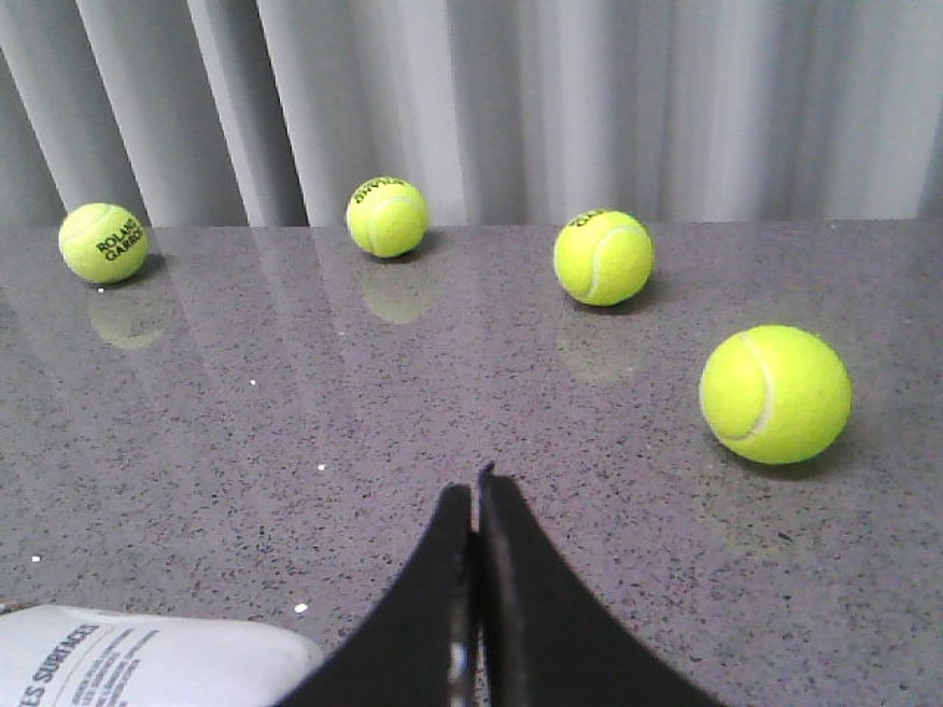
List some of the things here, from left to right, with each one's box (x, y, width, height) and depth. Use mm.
yellow tennis ball: [59, 203, 90, 81]; 595 mm
yellow tennis ball: [346, 177, 81, 81]; 579 mm
yellow tennis ball: [554, 209, 100, 97]; 466 mm
yellow tennis ball: [700, 326, 152, 138]; 320 mm

